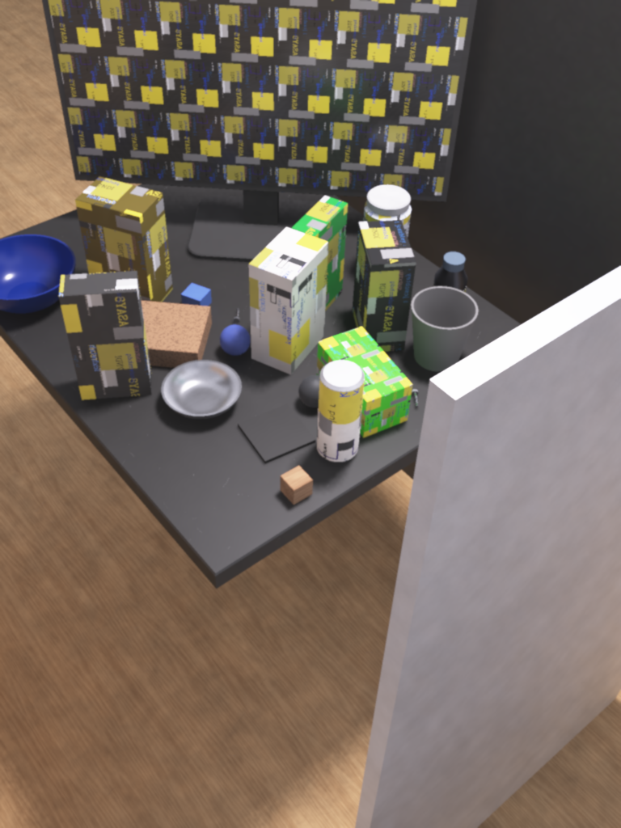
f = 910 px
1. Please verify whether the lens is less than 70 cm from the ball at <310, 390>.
No.
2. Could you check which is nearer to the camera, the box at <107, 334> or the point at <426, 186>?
The box at <107, 334>.
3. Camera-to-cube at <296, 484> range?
Around 109 cm.
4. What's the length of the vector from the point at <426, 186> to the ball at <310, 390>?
Around 43 cm.
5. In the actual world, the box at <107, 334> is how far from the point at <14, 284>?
Around 32 cm.
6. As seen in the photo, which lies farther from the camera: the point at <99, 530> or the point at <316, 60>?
The point at <99, 530>.
